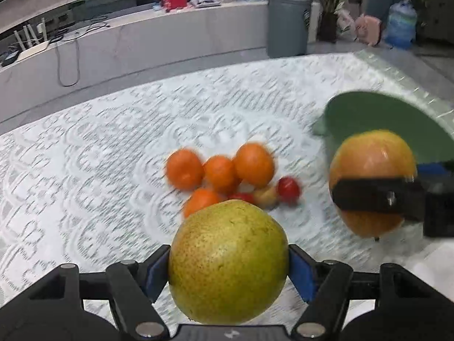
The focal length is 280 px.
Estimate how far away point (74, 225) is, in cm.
28.7
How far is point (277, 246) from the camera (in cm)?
12.9
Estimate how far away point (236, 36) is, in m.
1.480
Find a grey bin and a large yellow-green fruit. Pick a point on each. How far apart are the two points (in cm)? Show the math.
Grey bin: at (290, 10), depth ≈ 123.8 cm
Large yellow-green fruit: at (229, 261), depth ≈ 11.7 cm
Difference in the image plane ≈ 101.6 cm
Depth difference = 123.8 − 11.7 = 112.1 cm
Distance = √(difference in the image plane² + depth difference²) = √(101.6² + 112.1²) = 151.3 cm
